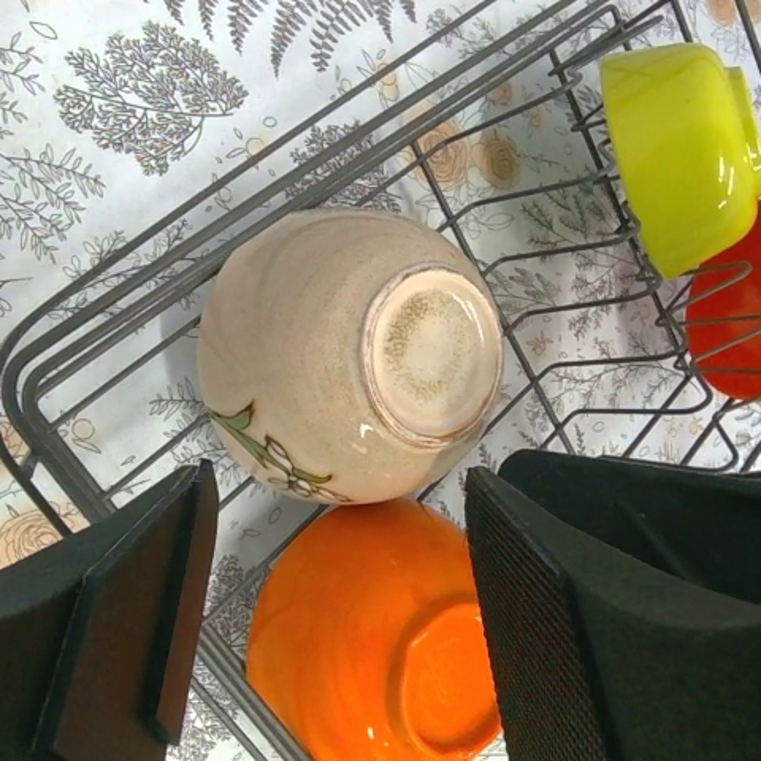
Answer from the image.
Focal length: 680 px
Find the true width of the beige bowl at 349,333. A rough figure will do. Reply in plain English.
A gripper closing on the beige bowl at 349,333 needs an opening of about 105 mm.
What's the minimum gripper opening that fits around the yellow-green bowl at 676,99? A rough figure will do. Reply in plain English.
For the yellow-green bowl at 676,99, the width is 62 mm.
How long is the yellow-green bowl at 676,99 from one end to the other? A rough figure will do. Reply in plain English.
The longest side of the yellow-green bowl at 676,99 is approximately 96 mm.
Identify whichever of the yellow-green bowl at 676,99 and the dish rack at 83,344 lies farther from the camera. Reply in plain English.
Between the dish rack at 83,344 and the yellow-green bowl at 676,99, the one that lies farther from the camera is the yellow-green bowl.
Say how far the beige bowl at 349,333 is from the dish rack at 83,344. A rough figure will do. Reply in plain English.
A straight line from the beige bowl at 349,333 to the dish rack at 83,344 would be 106 mm long.
